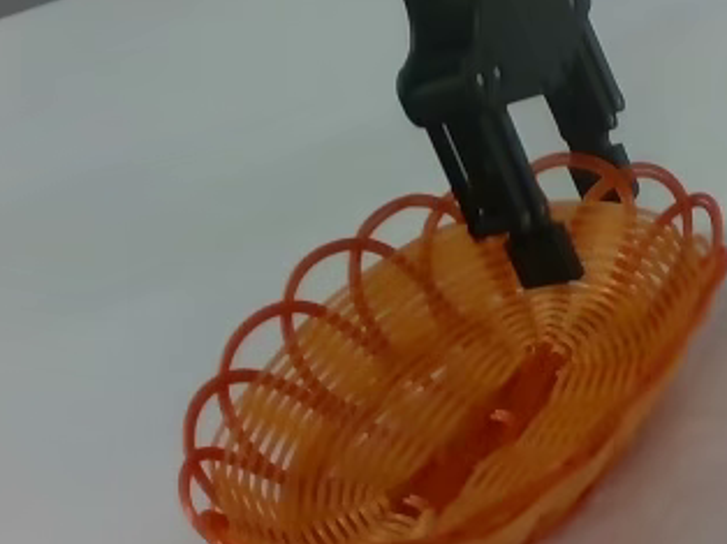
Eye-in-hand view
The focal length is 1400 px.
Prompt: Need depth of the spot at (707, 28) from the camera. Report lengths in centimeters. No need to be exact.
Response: 59 centimeters

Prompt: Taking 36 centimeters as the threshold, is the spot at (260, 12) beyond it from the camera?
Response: Yes

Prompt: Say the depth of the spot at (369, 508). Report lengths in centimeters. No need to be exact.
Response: 38 centimeters

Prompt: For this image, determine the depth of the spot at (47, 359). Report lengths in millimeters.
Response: 494 millimeters

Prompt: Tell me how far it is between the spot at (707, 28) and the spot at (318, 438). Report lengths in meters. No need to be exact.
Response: 0.29 meters

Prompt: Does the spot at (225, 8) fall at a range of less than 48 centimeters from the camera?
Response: No

